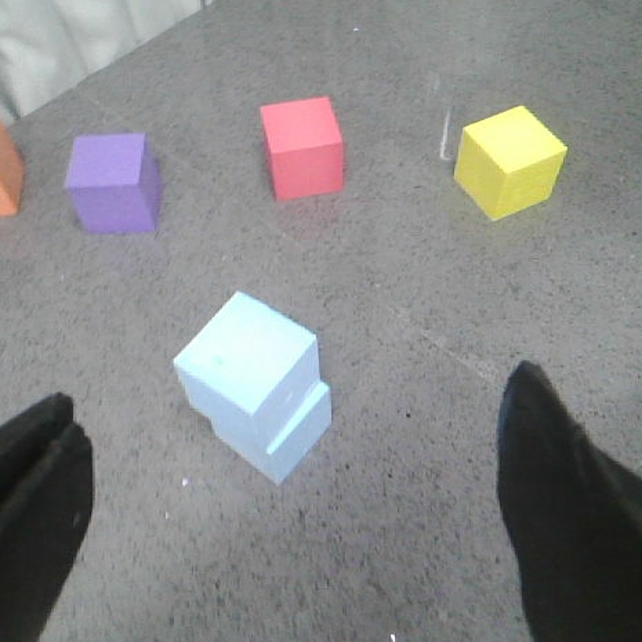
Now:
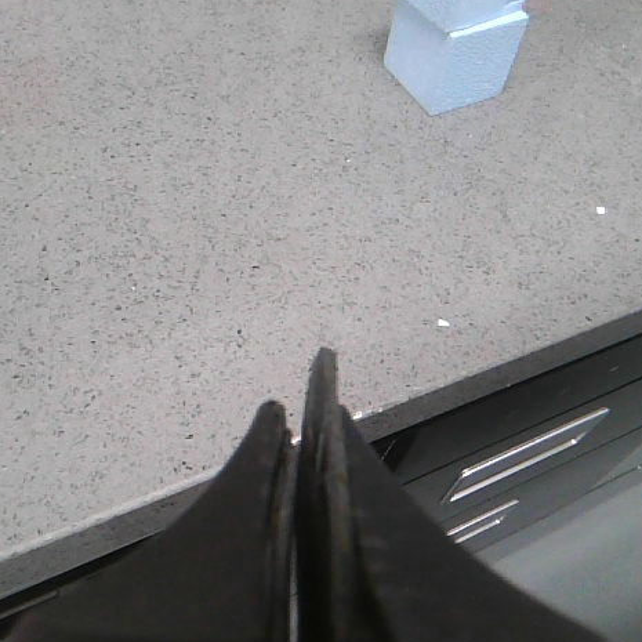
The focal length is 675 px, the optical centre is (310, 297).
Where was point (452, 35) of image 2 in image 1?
[269, 453]
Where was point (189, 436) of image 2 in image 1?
out of view
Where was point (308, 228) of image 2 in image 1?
out of view
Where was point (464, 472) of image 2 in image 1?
out of view
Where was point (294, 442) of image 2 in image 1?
out of view
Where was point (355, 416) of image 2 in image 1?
out of view
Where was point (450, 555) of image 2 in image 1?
on the gripper
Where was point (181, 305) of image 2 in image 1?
out of view
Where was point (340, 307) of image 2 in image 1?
out of view
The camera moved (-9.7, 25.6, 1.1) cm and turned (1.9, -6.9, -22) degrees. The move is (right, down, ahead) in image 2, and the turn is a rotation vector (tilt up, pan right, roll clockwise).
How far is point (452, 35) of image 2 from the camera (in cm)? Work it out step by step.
In image 1: (269, 453)
Lens distortion: small
With the camera's turn undone = (269, 453) rotated by (-1.9, 6.9, 22) degrees = (288, 464)
Parallax in y = 464 - 35 = 429 px
Pixels from centre = 464 - 297 = 167 px
Depth = (focal length * move down - pixels from centre * move ahead) / parallax = (675 * 25.6 - 167 * 1.1) / 429 = (17280 - 183.7) / 429 = 17096.3 / 429 = 39.9 cm
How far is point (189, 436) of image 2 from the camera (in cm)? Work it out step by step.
In image 1: out of view, so can't triangulate
Estimated depth ~ 29.9 cm
